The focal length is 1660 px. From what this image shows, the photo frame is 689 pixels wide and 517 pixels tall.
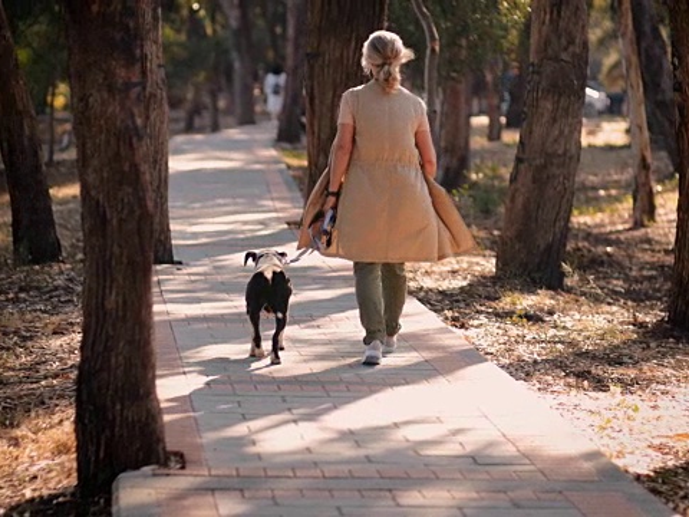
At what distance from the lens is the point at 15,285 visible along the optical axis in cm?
1396

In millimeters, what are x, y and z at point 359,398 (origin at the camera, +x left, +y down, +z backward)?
(-76, 702, -8337)

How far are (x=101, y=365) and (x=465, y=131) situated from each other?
19.8 m

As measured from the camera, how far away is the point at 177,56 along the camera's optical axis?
159 feet

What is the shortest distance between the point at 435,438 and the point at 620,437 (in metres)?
1.11

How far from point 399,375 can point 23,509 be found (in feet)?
8.95

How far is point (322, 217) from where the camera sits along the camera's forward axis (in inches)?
365

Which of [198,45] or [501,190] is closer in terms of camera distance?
[501,190]

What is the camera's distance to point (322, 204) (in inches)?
364

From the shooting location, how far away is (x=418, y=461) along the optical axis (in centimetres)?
707

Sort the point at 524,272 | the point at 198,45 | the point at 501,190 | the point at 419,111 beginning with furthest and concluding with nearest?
the point at 198,45 → the point at 501,190 → the point at 524,272 → the point at 419,111

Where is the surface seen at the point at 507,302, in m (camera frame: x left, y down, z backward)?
(-1.26, 0.34, -12.89)

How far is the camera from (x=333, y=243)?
9.12 metres

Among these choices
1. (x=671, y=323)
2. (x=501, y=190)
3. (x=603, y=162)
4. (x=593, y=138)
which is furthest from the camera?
(x=593, y=138)

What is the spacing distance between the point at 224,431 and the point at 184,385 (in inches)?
41.8

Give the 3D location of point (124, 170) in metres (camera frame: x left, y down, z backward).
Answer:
(0.88, -0.35, -6.64)

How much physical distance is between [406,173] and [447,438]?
81.8 inches

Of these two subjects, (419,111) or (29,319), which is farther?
(29,319)

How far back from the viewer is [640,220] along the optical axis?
20595 mm

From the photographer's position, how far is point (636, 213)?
2064cm

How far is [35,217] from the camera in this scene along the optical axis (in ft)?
49.7

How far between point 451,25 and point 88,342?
1712 centimetres
